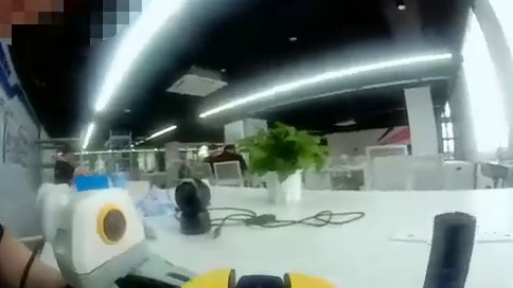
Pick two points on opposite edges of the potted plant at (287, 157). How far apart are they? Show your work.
Real span ≈ 26.0 cm
Opposite edges: (263, 175), (316, 136)
Span in pixels = sqrt((316 - 263)^2 + (175 - 136)^2) = 66 px
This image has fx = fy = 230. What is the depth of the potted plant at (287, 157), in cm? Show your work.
Distance = focal length * real span / span in pixels = 230 * 26.0 / 66 = 90.6 cm
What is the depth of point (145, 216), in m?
0.702
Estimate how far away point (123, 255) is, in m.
0.133
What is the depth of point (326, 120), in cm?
535.4
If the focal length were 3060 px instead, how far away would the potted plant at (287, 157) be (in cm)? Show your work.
Distance = focal length * real span / span in pixels = 3060 * 26.0 / 66 = 1205.5 cm
